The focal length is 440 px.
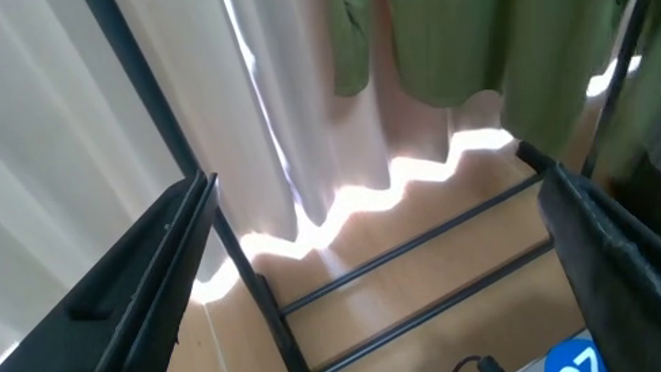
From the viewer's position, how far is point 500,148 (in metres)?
1.132

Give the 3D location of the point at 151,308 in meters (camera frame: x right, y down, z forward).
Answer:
(-0.044, 0.030, 0.109)

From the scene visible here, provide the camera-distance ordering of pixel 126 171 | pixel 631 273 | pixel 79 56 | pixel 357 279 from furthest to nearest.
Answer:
pixel 357 279 → pixel 126 171 → pixel 79 56 → pixel 631 273

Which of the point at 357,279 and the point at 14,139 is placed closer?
the point at 14,139

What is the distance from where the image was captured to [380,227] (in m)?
1.039

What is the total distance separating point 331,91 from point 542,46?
0.402 metres

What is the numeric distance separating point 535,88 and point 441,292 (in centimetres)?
48.1

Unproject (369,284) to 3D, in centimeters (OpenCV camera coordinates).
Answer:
(8.5, 21.3, 94.8)

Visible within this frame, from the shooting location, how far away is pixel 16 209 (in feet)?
2.420

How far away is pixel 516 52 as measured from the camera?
0.551m

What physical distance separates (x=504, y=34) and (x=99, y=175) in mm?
676

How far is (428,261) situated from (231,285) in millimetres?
448

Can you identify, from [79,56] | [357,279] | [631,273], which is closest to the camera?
[631,273]

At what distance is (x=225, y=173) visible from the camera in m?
0.879

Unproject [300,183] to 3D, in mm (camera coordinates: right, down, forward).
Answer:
(-63, -4, 947)

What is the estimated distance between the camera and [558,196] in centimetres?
15.2

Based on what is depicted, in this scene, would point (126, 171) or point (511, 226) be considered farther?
point (511, 226)

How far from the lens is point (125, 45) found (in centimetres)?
40.3

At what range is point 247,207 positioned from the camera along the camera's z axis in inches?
37.52

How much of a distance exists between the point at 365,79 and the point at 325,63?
0.312 feet

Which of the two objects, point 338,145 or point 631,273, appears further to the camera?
point 338,145

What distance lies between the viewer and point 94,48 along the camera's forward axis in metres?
0.620

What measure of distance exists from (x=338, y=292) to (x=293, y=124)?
0.371m
